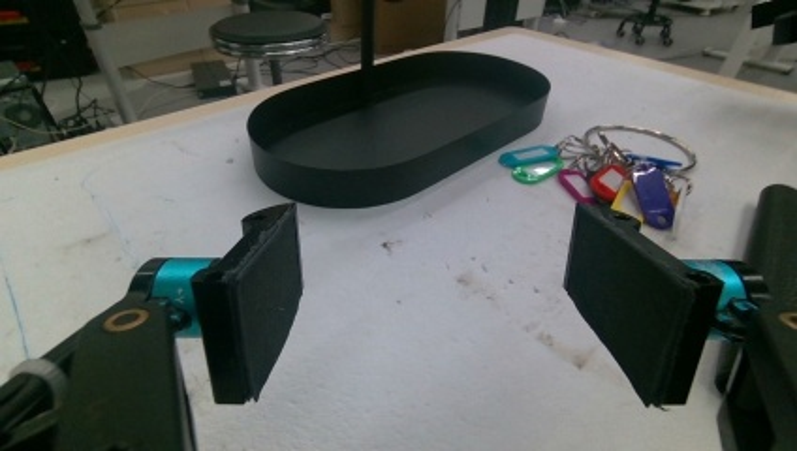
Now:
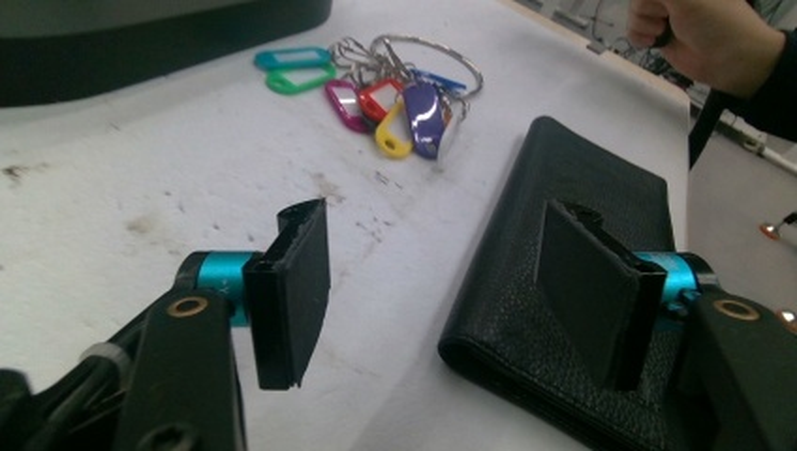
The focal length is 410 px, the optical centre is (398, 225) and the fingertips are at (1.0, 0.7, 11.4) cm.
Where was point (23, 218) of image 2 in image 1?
[400, 274]
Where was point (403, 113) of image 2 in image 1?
[631, 192]
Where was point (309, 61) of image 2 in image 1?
[540, 156]
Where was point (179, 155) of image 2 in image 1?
[472, 232]
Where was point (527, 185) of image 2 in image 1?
[773, 249]
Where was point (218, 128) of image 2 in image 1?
[491, 212]
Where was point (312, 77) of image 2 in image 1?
[546, 169]
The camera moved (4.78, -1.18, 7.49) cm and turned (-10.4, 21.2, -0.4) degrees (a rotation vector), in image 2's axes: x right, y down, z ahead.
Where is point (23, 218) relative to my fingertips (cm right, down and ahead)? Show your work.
Same point in image 1: (400, 274)
Lens distortion: small
Without the rotation = (400, 274) rotated by (10.4, -21.2, 0.4) degrees = (241, 199)
Disparity in x = 241 - 23 = 218 px
Pixels from centre = 241 - 398 = -157 px
Depth = (focal length × move right - pixels from centre × move ahead) / disparity = (410 × 4.78 - (-157) × 7.49) / 218 = (1959.8 - (-1175.93)) / 218 = 3135.73 / 218 = 14.4 cm
Right of the camera = (x - centre x) × depth / focal length = (23 - 398) × 14.4 / 410 = -13.2 cm
Down from the camera = (y - centre y) × depth / focal length = (218 - 225) × 14.4 / 410 = -0.2 cm
Offset = (right, down, depth) - fingertips = (-13.2, -0.2, 14.4) - (1.0, 0.7, 11.4) = (-14.2, -0.9, 3.0) cm
Between the fingers? no
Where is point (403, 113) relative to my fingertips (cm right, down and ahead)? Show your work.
Same point in image 1: (631, 192)
Lens distortion: small
Without the rotation = (631, 192) rotated by (10.4, -21.2, 0.4) degrees = (463, 124)
Disparity in x = 463 - 403 = 60 px
Pixels from centre = 463 - 398 = 65 px
Depth = (focal length × move right - pixels from centre × move ahead) / disparity = (410 × 4.78 - 65 × 7.49) / 60 = (1959.8 - 486.85) / 60 = 1472.95 / 60 = 24.5 cm
Right of the camera = (x - centre x) × depth / focal length = (403 - 398) × 24.5 / 410 = 0.3 cm
Down from the camera = (y - centre y) × depth / focal length = (113 - 225) × 24.5 / 410 = -6.7 cm
Offset = (right, down, depth) - fingertips = (0.3, -6.7, 24.5) - (1.0, 0.7, 11.4) = (-0.7, -7.4, 13.1) cm
Between the fingers? no
